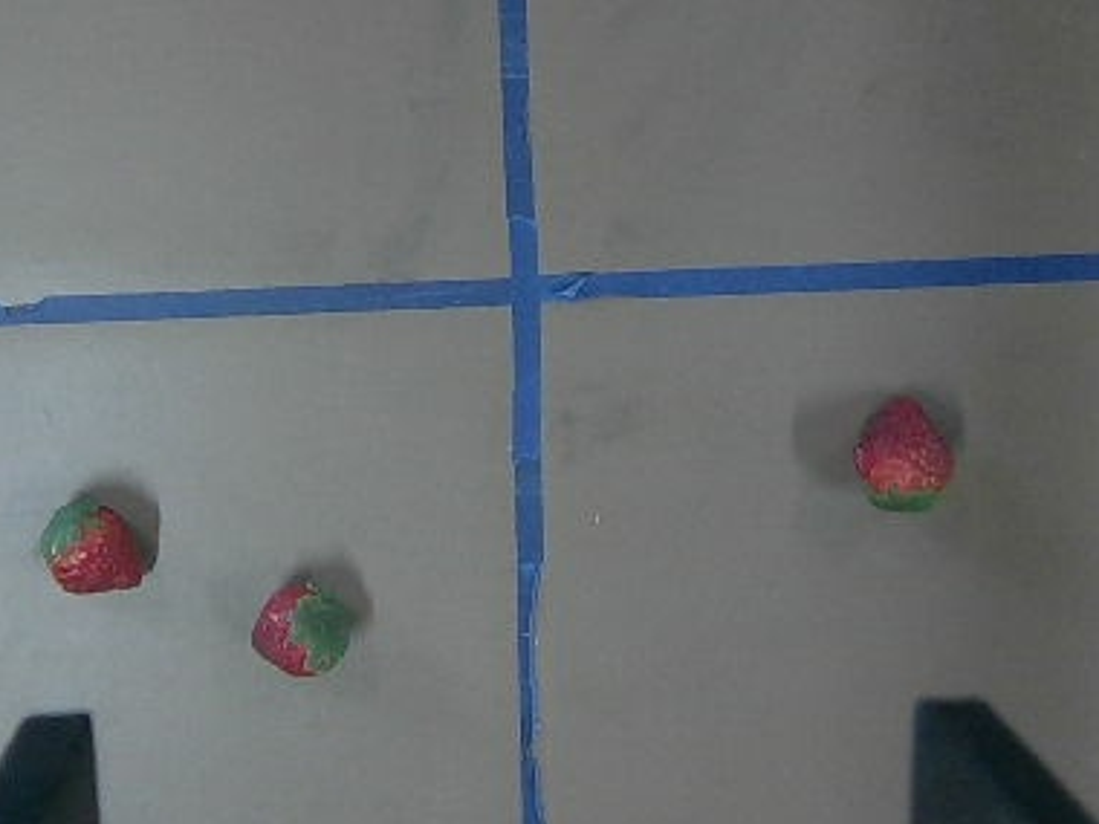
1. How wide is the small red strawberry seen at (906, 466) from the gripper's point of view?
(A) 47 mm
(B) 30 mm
B
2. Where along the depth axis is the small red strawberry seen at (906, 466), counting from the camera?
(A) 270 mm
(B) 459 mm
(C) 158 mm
B
